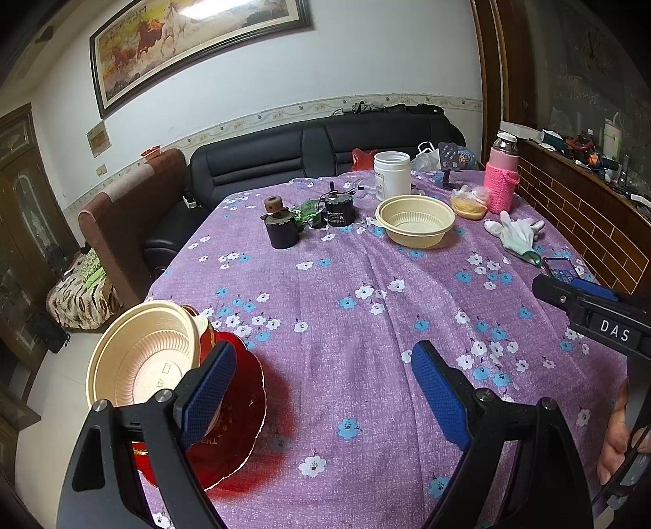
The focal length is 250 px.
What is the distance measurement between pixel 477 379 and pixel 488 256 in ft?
0.777

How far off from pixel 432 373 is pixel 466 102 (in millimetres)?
2048

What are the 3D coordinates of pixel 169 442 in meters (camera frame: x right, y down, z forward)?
(-0.045, 0.049, 0.049)

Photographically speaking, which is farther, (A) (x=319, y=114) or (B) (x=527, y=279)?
(A) (x=319, y=114)

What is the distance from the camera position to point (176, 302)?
39.2cm

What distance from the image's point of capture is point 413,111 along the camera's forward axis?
1315 millimetres

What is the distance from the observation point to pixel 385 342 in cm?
28.9

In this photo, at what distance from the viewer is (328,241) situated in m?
0.470

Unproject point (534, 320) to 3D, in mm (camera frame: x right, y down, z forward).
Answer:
(300, 67, 259)

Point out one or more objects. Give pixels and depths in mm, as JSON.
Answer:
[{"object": "red plate", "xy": [240, 411], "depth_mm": 199}]

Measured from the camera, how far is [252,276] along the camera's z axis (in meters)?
0.419

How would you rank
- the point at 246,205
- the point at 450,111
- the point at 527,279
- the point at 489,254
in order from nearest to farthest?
the point at 527,279, the point at 489,254, the point at 246,205, the point at 450,111

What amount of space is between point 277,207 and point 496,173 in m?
0.469

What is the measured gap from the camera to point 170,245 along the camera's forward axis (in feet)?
3.905

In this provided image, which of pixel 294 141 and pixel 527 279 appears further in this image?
pixel 294 141

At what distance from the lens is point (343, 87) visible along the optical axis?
1341 millimetres

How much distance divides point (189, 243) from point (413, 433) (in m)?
0.588

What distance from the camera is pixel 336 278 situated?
15.26 inches
